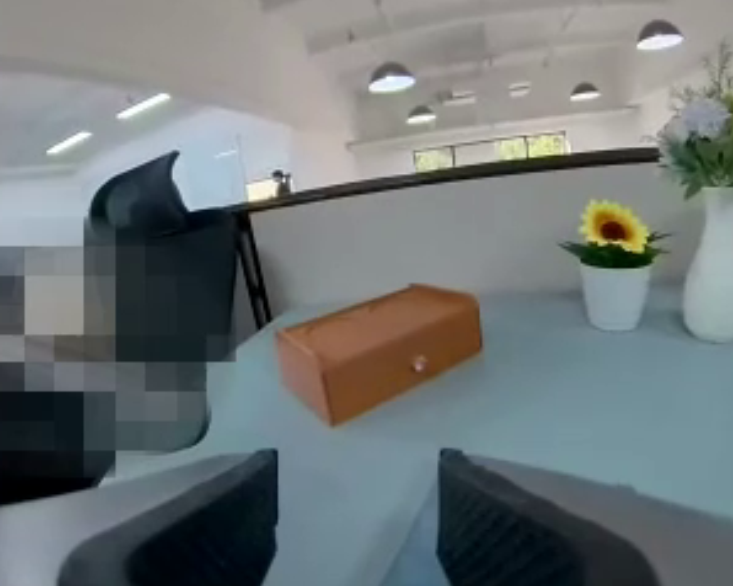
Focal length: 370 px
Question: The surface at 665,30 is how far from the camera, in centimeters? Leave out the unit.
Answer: 258.5

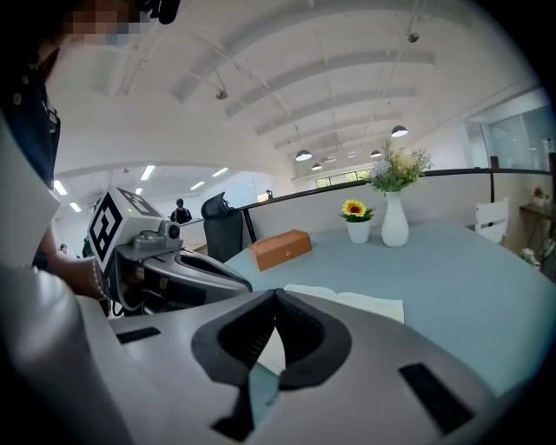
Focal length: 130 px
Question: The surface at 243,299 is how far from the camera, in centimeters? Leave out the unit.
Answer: 8.3

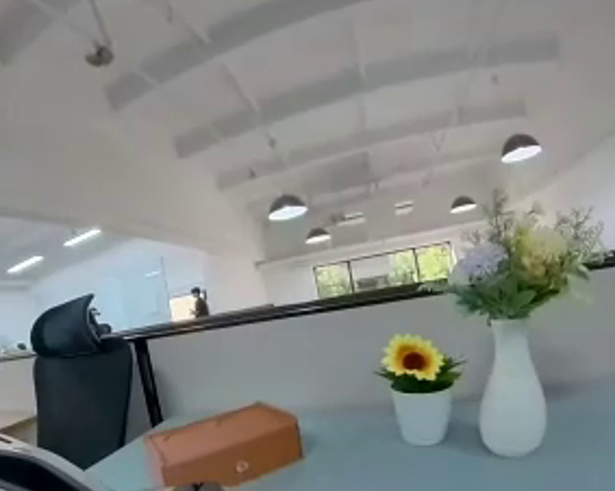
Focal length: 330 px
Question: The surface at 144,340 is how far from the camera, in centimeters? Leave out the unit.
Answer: 81.9

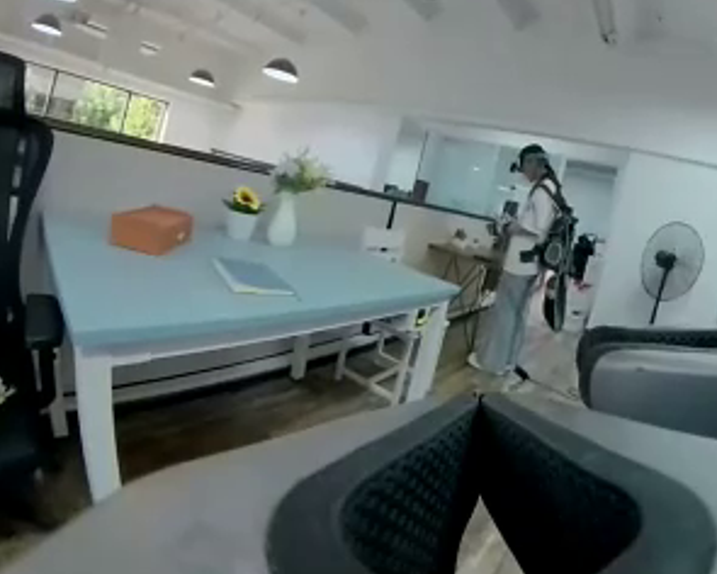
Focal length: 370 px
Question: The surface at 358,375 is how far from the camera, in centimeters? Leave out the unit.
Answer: 193.0

